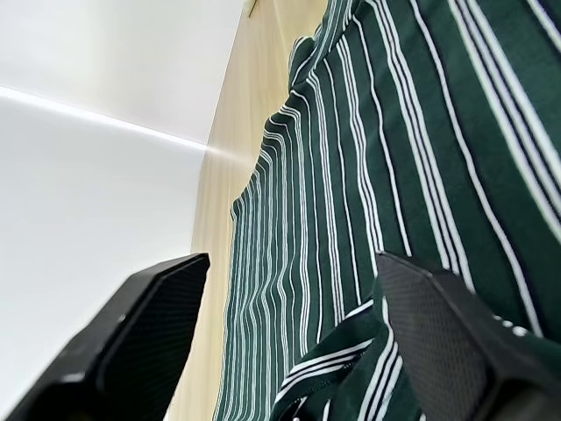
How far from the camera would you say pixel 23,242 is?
I'd estimate 66.1 cm.
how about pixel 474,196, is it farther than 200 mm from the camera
no
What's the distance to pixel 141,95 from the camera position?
Somewhere near 79.8 cm.
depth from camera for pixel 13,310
Close to 60.6 cm.
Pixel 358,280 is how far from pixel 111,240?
It's about 78.6 cm.
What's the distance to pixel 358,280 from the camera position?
14.8 cm, roughly.
